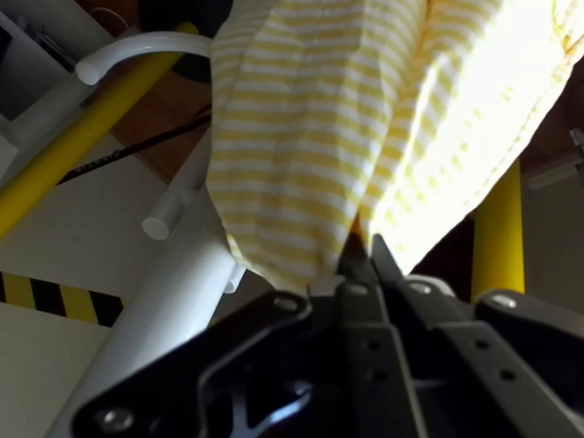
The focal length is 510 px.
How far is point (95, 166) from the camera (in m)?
1.417
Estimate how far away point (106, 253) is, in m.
1.657
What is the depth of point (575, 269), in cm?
115.5
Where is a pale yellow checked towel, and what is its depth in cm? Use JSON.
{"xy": [389, 81], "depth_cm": 17.2}
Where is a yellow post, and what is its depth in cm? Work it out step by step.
Pixel: (497, 259)
Endpoints: (475, 231), (522, 230)
Span in pixels = √((522 - 475)² + (231 - 230)²) = 47 px
Actual span ≈ 6.6 cm
Depth = focal length · actual span / span in pixels = 510 · 6.6 / 47 = 71.6 cm
